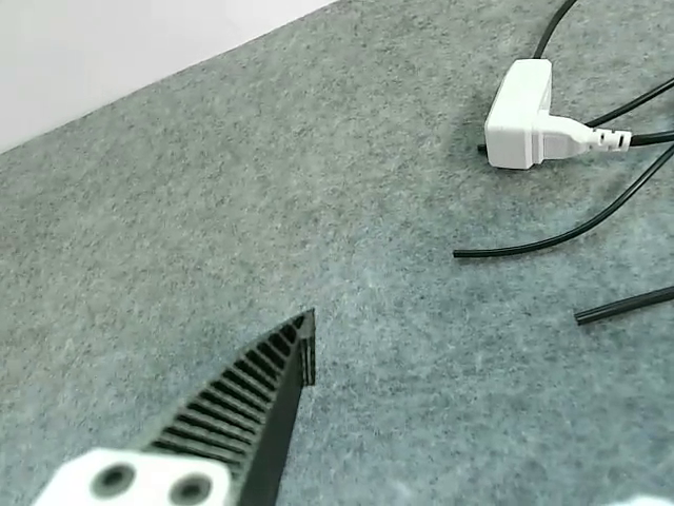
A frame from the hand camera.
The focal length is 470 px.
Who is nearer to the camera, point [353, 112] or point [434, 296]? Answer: Point [434, 296].
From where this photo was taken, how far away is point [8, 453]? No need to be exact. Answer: 27 cm.
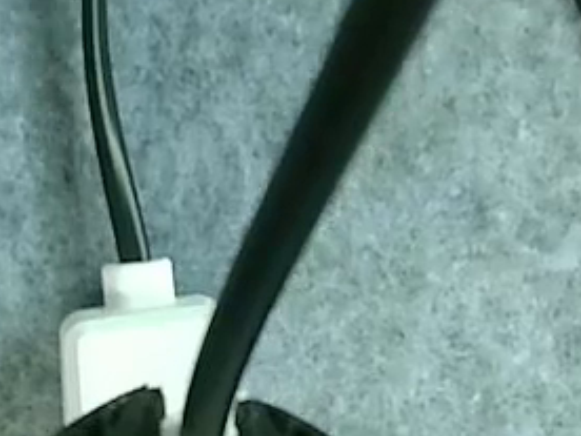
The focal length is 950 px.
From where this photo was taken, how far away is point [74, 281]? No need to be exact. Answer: 16 cm.
